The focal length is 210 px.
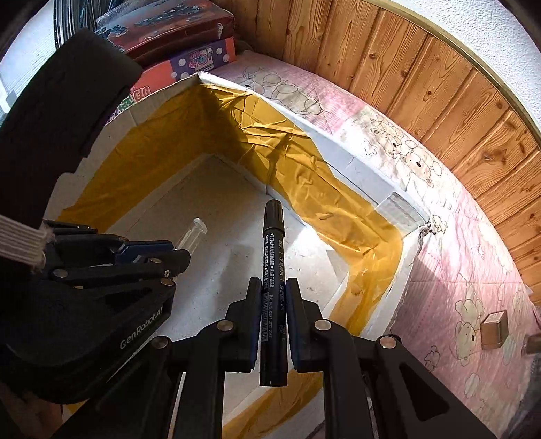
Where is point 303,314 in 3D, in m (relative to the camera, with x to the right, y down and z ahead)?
(0.014, 0.040, 0.085)

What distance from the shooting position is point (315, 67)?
377mm

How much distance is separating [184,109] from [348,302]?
0.736 feet

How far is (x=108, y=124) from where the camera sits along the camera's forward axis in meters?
0.12

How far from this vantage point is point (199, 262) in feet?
0.67

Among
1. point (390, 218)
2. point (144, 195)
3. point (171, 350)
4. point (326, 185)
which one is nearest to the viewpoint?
point (171, 350)

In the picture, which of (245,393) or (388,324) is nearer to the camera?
(388,324)

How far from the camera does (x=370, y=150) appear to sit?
11.53 inches

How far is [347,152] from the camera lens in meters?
0.13

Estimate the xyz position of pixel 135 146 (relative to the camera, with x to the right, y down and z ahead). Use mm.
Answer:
(-122, -67, 158)

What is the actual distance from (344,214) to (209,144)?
6.64 inches

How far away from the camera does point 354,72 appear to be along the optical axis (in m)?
0.33

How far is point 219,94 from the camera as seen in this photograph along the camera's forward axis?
0.16 metres

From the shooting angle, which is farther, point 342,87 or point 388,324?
point 342,87

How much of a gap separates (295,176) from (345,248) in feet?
0.28

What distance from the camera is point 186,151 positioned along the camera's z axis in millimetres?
218

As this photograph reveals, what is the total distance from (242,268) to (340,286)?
0.331ft
